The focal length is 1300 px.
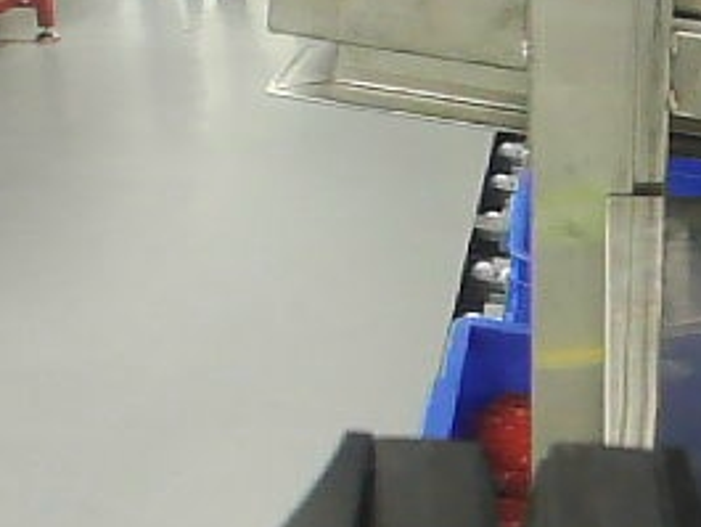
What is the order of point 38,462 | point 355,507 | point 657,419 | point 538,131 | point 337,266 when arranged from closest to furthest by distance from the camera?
1. point 355,507
2. point 657,419
3. point 538,131
4. point 38,462
5. point 337,266

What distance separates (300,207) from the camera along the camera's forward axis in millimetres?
2514

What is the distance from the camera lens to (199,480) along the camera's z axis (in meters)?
1.667

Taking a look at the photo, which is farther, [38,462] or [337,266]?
[337,266]

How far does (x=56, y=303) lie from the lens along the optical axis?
7.141ft

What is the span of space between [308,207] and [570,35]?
1952 mm

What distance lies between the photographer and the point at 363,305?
6.941 ft

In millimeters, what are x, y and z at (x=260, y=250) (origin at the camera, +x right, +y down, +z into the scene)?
(-157, -23, 2342)

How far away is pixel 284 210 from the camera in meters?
2.517

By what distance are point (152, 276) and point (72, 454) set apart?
22.07 inches

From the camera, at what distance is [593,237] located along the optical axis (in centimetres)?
59.7

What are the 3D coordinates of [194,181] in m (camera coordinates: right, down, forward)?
(-0.312, -0.166, 2.685)

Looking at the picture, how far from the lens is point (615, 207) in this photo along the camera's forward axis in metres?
0.577

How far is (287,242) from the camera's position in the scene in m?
2.363

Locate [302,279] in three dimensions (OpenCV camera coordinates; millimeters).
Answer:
(-79, 27, 2212)

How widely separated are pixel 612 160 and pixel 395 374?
4.373 feet

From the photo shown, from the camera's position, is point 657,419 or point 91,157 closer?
point 657,419

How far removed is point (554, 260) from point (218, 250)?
1.779m

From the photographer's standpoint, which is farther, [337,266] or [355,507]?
[337,266]

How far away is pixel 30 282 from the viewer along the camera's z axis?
7.424 feet

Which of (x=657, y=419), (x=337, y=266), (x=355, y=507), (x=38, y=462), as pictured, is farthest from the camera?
(x=337, y=266)

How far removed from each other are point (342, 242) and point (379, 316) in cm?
31.2

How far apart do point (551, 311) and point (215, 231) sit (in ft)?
6.091
